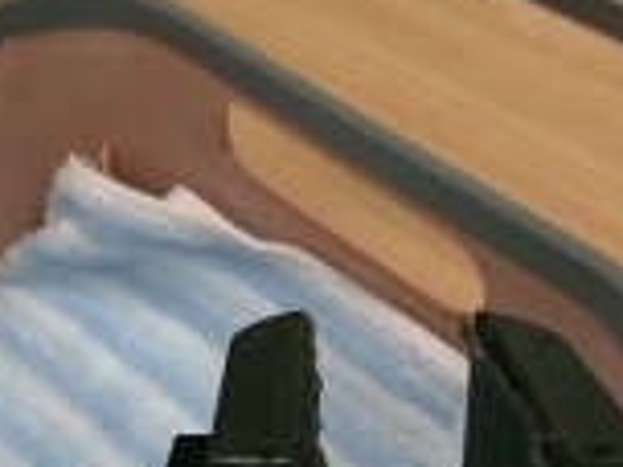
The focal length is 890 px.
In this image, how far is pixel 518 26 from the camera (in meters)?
0.384

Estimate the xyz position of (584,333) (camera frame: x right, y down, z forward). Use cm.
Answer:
(5.2, 1.9, 16.7)

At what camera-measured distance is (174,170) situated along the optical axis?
0.247 meters

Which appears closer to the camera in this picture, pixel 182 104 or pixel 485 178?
pixel 182 104

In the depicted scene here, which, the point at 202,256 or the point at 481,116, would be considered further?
the point at 481,116

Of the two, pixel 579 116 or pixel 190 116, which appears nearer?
pixel 190 116

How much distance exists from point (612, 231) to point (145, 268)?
6.20 inches

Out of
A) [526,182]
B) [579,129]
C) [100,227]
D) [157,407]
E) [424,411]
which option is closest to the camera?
[424,411]

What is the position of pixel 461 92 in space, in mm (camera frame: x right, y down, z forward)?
(58, -54, 351)

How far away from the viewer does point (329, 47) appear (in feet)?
1.219

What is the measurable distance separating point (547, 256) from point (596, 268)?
10mm

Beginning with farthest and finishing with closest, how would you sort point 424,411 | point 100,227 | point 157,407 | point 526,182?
point 526,182
point 100,227
point 157,407
point 424,411

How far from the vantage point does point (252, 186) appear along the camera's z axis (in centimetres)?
23.2

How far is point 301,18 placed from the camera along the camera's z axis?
38.6cm

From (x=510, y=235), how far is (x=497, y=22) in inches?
9.21

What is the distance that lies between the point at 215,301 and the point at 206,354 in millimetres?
14

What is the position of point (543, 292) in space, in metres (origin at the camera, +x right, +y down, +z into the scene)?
(0.045, 0.012, 0.173)

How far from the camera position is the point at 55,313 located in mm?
236

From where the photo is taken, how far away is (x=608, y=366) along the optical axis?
6.43 inches

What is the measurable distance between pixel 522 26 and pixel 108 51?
0.208 m

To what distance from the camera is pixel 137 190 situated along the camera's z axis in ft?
0.859

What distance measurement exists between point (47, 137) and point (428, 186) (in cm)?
11.8

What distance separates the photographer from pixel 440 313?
203mm
